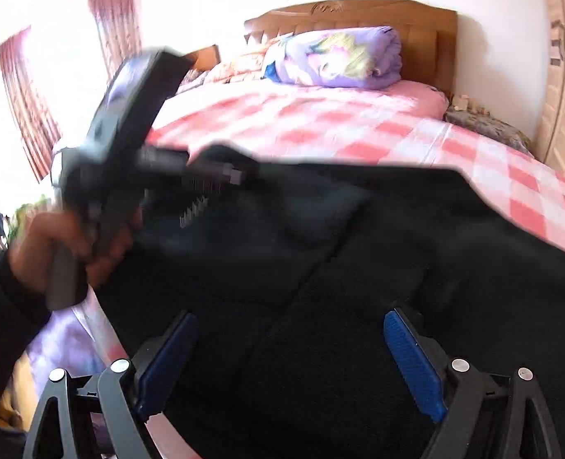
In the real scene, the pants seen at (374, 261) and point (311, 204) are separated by 0.073 metres, point to point.
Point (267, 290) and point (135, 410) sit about 0.113 metres from each other.
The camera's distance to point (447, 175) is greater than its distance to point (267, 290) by 0.048 metres.
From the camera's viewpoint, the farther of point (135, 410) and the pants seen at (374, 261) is the pants seen at (374, 261).
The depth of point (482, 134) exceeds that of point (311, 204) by 0.760 metres.
